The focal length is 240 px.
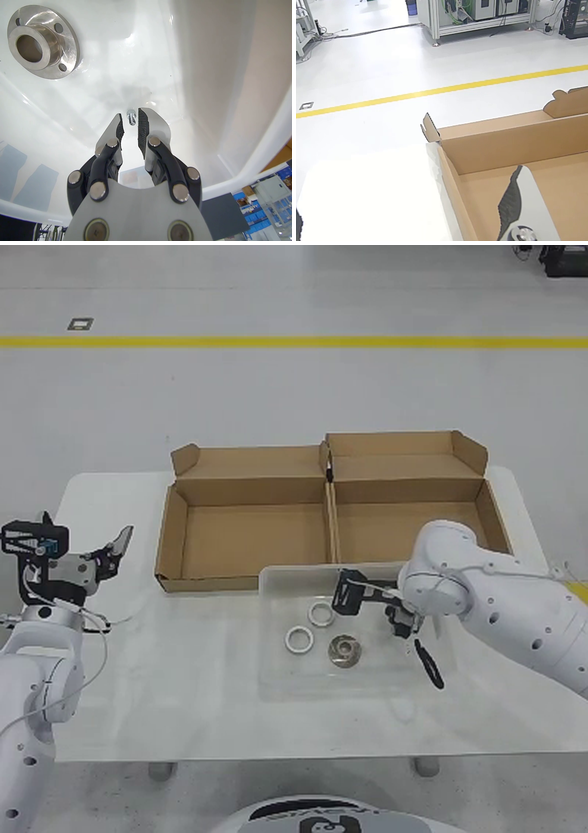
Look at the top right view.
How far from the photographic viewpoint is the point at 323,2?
5779mm

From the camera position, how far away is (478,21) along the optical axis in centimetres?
308.5

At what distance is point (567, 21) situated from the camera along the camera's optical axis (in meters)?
2.925

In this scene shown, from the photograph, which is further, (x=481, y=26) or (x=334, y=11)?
(x=334, y=11)

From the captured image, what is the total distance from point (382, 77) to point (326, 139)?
3.337 feet

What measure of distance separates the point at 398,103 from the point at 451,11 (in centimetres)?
155.2

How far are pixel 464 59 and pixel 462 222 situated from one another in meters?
2.506

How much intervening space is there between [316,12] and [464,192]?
621.8 centimetres

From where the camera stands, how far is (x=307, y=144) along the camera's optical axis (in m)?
1.654

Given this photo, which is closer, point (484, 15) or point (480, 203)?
point (480, 203)

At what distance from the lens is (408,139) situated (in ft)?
5.425

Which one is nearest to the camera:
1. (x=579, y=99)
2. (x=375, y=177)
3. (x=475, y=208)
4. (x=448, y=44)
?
(x=475, y=208)

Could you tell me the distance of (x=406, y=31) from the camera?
3593 millimetres

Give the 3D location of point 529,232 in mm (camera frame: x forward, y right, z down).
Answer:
(85, 30, 38)

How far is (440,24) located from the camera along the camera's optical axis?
3072 millimetres

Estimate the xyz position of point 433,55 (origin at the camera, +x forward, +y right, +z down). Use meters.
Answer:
(2.810, -0.107, -0.708)

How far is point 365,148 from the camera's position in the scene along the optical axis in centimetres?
160.0

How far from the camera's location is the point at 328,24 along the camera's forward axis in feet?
14.883

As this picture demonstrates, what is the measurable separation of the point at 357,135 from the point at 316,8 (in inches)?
201.66

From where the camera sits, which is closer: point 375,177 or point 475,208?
point 475,208

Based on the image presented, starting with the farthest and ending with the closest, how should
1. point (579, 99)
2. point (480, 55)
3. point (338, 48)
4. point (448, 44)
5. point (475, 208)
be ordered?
point (338, 48)
point (448, 44)
point (480, 55)
point (579, 99)
point (475, 208)

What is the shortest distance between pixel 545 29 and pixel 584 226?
124.10 inches

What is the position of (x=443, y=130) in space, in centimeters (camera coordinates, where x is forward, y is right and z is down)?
(64.6, 0.4, 2.6)
